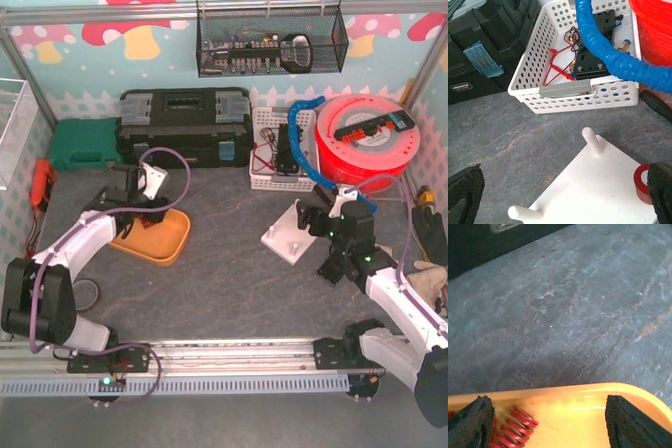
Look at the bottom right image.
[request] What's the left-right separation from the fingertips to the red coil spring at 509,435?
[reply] 1.5 inches to the left
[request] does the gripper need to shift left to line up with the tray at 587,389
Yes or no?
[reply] no
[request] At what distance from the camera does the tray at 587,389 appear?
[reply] approx. 6.3 inches
